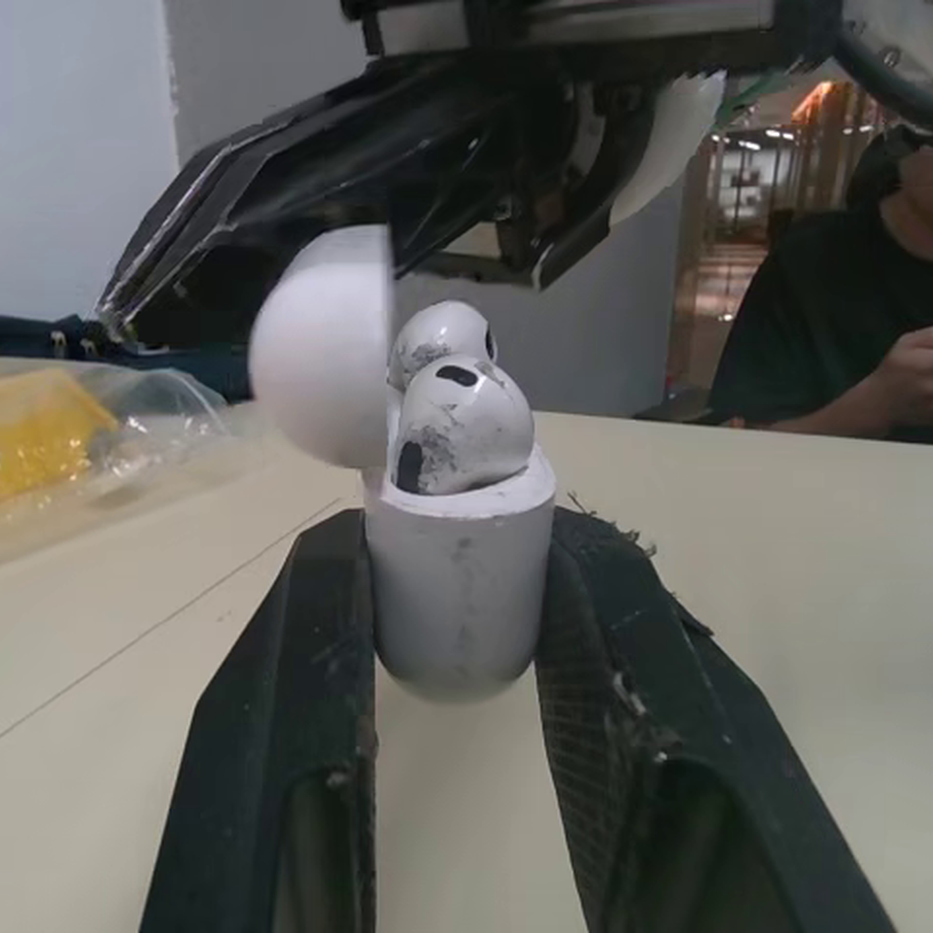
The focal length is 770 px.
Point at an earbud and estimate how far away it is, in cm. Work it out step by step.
Pixel: (467, 418)
Edge pixels: (399, 425), (533, 425)
Size in the image = 533 - 399 = 134 px
Actual size ~ 1.3 cm
Distance = focal length * actual size / size in the image = 770 * 1.3 / 134 = 7.5 cm
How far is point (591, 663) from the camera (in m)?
0.066
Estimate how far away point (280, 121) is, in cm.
10.9
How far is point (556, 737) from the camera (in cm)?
7.7
